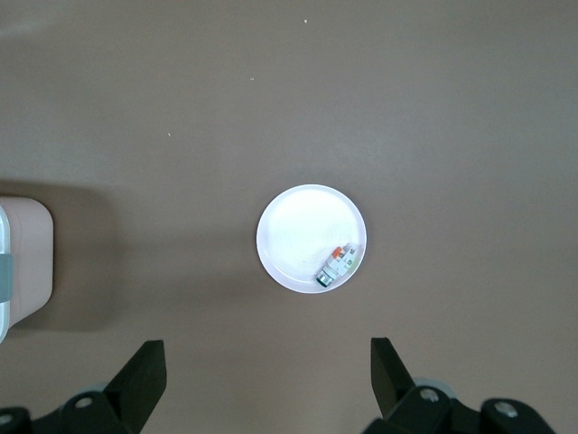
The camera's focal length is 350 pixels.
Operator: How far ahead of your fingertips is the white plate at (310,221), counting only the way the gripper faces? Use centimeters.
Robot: About 43.9 centimeters.
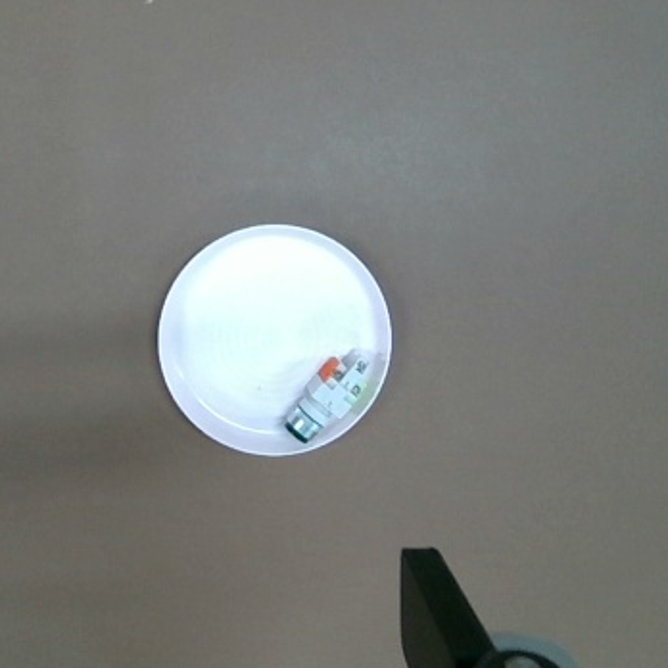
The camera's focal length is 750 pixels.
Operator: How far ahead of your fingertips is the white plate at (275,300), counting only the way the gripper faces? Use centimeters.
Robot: About 43.9 centimeters.
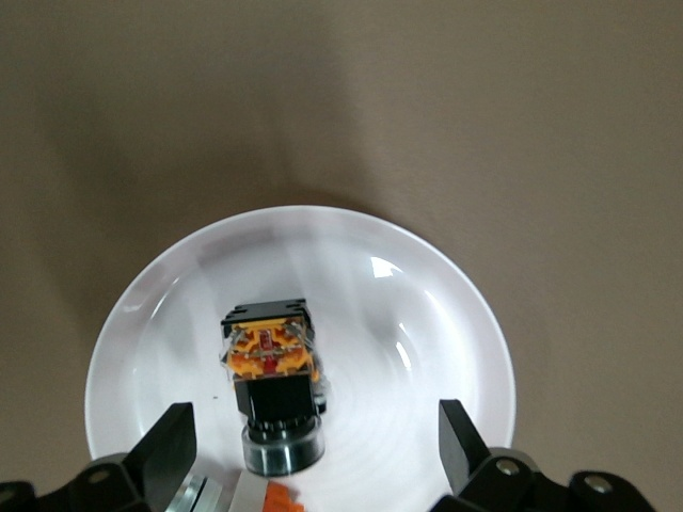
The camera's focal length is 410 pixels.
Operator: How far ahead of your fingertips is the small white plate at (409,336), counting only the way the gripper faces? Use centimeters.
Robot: About 2.8 centimeters.
